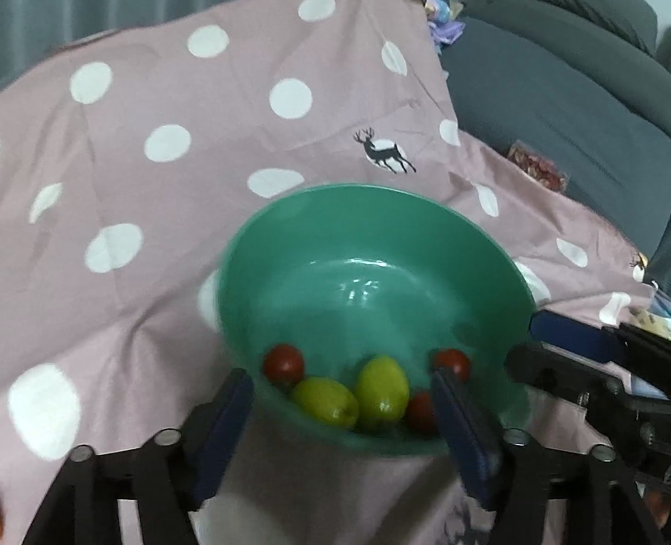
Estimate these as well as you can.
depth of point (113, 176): 0.340m
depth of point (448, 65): 0.572m
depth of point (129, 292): 0.242m
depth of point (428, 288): 0.280m
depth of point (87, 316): 0.217m
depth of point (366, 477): 0.170m
